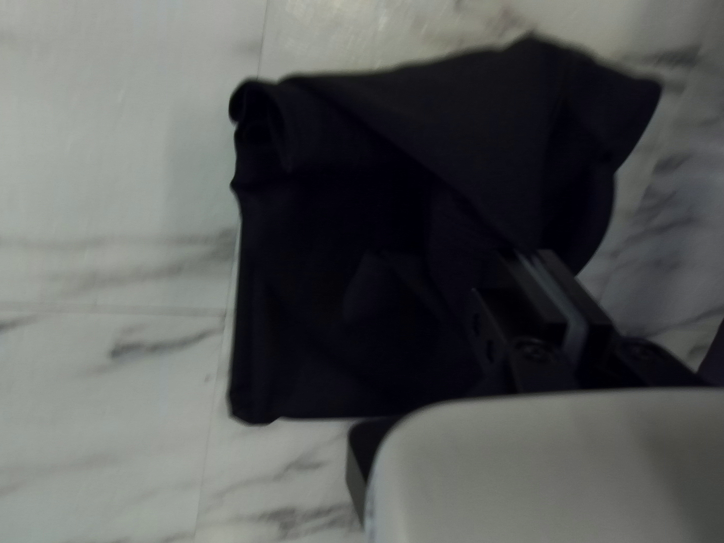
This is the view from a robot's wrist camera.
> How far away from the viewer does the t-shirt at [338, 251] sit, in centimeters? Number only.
30.6
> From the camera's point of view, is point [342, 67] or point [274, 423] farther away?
point [274, 423]
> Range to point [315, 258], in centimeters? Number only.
30.4
